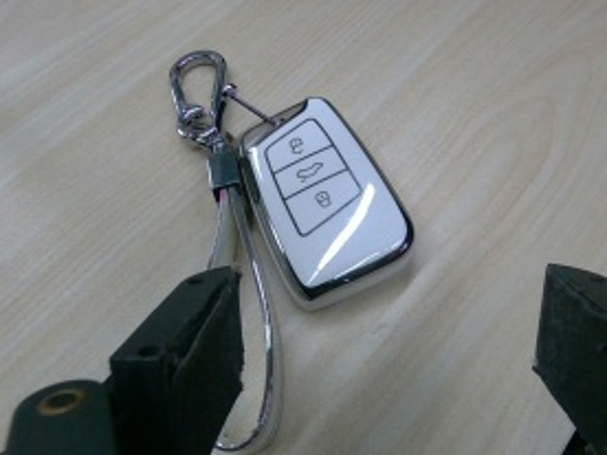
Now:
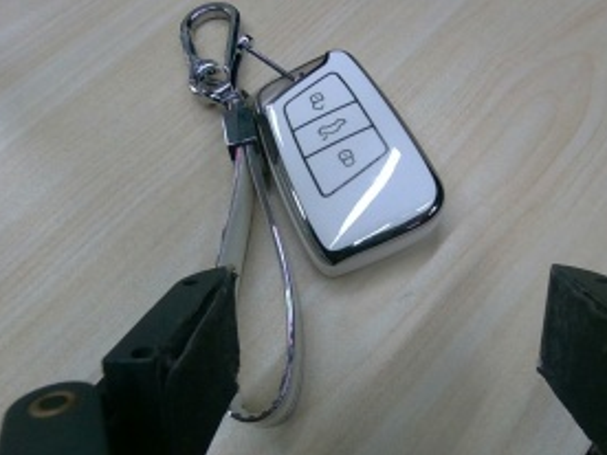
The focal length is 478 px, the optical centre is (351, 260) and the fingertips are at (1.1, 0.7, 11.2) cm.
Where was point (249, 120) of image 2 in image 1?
[233, 164]
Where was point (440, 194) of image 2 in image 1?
[411, 232]
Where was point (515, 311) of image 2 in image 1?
[482, 341]
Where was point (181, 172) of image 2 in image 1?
[168, 211]
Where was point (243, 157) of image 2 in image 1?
[226, 198]
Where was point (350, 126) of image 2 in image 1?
[327, 169]
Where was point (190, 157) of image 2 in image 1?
[177, 197]
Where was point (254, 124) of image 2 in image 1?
[237, 167]
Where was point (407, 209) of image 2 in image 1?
[380, 247]
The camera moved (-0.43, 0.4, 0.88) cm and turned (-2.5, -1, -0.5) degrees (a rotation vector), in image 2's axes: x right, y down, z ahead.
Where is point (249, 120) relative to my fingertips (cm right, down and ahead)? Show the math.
In image 1: (233, 164)
Lens distortion: small
Corrected for the turn = (233, 164) rotated by (2.5, 1, 0.5) degrees = (242, 142)
Shift in y = 142 - 120 = 22 px
Pixels from centre = 142 - 260 = -118 px
Depth = (focal length × move down - pixels from centre × move ahead) / shift = (478 × 0.4 - (-118) × 0.88) / 22 = (191.2 - (-103.84)) / 22 = 295.04 / 22 = 13.4 cm
Right of the camera = (x - centre x) × depth / focal length = (249 - 351) × 13.4 / 478 = -2.9 cm
Down from the camera = (y - centre y) × depth / focal length = (120 - 260) × 13.4 / 478 = -3.9 cm
Offset = (right, down, depth) - fingertips = (-2.9, -3.9, 13.4) - (1.1, 0.7, 11.2) = (-4.0, -4.6, 2.2) cm
Between the fingers? no
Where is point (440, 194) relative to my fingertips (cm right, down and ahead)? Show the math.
In image 1: (411, 232)
Lens distortion: small
Corrected for the turn = (411, 232) rotated by (2.5, 1, 0.5) degrees = (420, 211)
Shift in x = 420 - 440 = -20 px
Pixels from centre = 420 - 351 = 69 px
Depth = (focal length × move right - pixels from centre × move ahead) / shift = (478 × (-0.43) - 69 × 0.88) / (-20) = (-205.54 - 60.72) / (-20) = -266.26 / (-20) = 13.3 cm
Right of the camera = (x - centre x) × depth / focal length = (440 - 351) × 13.3 / 478 = 2.5 cm
Down from the camera = (y - centre y) × depth / focal length = (194 - 260) × 13.3 / 478 = -1.8 cm
Offset = (right, down, depth) - fingertips = (2.5, -1.8, 13.3) - (1.1, 0.7, 11.2) = (1.4, -2.5, 2.1) cm
Between the fingers? no
